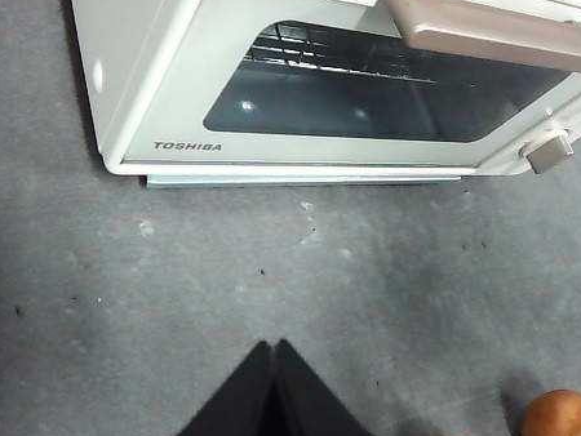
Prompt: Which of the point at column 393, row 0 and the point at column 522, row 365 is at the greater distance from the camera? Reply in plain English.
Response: Of the pair the point at column 393, row 0 and the point at column 522, row 365, the one farther out is the point at column 522, row 365.

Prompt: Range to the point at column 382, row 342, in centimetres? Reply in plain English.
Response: The picture puts the point at column 382, row 342 at a depth of 40.2 cm.

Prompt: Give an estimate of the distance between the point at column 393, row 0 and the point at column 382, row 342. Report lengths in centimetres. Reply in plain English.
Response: The estimated distance from the point at column 382, row 342 to the point at column 393, row 0 is 23.6 cm.

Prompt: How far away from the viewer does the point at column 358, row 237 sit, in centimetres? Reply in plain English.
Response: In this image, the depth of the point at column 358, row 237 is roughly 43.7 cm.

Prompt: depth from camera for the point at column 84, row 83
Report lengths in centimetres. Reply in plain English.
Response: The camera depth at the point at column 84, row 83 is 38.4 cm.

